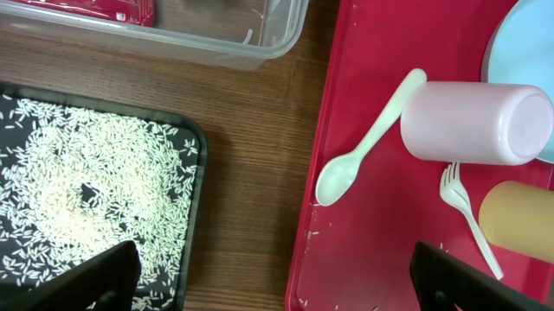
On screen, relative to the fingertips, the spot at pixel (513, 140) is higher.
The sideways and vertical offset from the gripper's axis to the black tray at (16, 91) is 19.8 centimetres left and 2.4 centimetres up.
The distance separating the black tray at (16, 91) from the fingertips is 24.3 centimetres.
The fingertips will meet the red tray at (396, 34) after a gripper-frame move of 11.3 centimetres right, 5.9 centimetres up and 21.9 centimetres forward.
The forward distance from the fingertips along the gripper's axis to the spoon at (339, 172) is 15.7 centimetres.
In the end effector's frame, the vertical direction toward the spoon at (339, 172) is down.
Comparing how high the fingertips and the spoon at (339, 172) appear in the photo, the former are lower.
